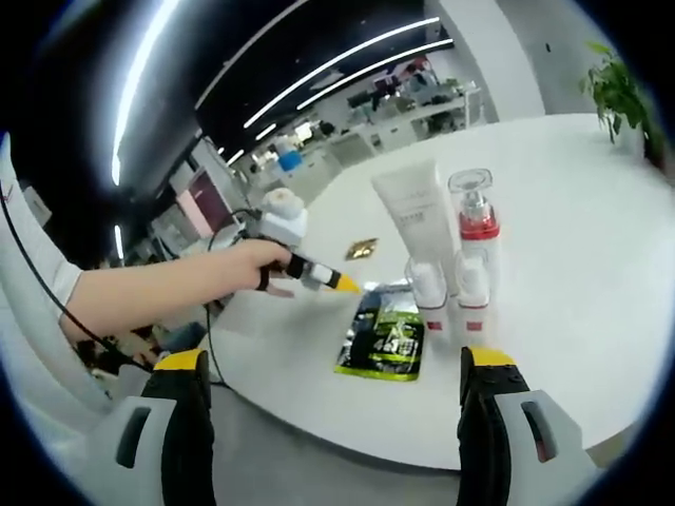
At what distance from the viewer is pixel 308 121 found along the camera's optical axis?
4.145 m

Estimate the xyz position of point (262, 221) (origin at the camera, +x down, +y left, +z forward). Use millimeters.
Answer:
(-45, 99, 297)

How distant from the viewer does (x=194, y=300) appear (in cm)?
23.2

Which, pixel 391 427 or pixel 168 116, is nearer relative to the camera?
pixel 391 427

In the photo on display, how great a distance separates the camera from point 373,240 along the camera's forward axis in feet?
1.555

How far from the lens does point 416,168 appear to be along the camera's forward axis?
0.167 metres

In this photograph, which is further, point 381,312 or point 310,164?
point 310,164

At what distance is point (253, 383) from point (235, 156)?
5358 millimetres

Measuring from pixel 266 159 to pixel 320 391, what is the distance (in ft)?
16.031

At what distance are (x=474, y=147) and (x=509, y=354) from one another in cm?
72.3

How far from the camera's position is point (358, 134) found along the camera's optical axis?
182.0cm

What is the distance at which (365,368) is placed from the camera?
250mm

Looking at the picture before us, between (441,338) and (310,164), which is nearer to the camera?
(441,338)

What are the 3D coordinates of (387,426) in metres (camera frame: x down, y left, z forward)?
(0.178, -0.056, 0.177)

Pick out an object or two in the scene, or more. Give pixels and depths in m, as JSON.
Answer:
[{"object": "pouch", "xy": [386, 335], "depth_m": 0.270}, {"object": "pump bottle", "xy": [475, 227], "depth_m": 0.158}, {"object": "tube", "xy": [410, 227], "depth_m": 0.198}]

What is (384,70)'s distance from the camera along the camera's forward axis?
3.167 meters

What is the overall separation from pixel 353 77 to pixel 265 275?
4733 millimetres

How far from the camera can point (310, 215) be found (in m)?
0.848
